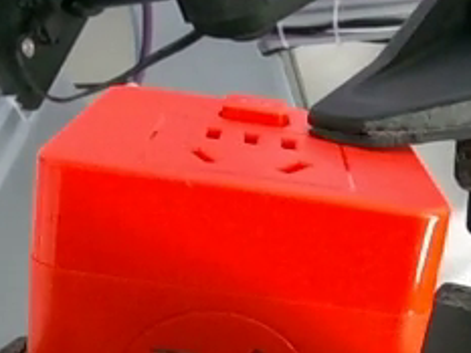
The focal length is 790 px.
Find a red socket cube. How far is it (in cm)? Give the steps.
Location: (235, 269)
Endpoints: (34, 287), (423, 334)
Size in pixels = sqrt((423 - 34)^2 + (334 - 287)^2) = 392 px
Real size ≈ 5.8 cm
Depth = focal length * real size / size in pixels = 790 * 5.8 / 392 = 11.7 cm
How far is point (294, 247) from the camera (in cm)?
11.2
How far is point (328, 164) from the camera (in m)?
0.123
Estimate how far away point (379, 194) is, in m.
0.113
